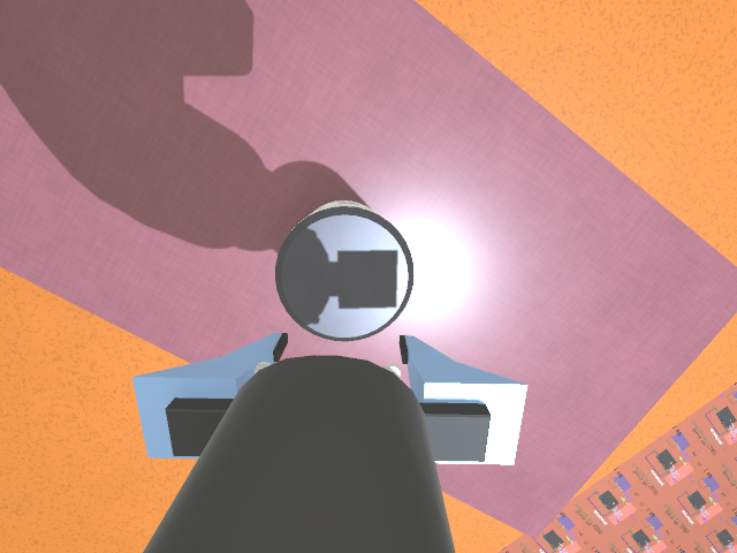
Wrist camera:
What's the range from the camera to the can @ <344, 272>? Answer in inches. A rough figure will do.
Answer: Approximately 7 in.
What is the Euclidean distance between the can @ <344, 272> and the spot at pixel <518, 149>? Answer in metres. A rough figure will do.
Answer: 0.19 m
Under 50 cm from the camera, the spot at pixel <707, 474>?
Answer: nope
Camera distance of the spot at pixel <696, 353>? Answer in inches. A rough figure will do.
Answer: Depth: 13 in.
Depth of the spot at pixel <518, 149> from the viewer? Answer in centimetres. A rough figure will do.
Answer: Around 28 cm.
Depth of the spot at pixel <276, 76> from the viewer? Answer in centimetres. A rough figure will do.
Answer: The camera is 26 cm from the spot at pixel <276, 76>.
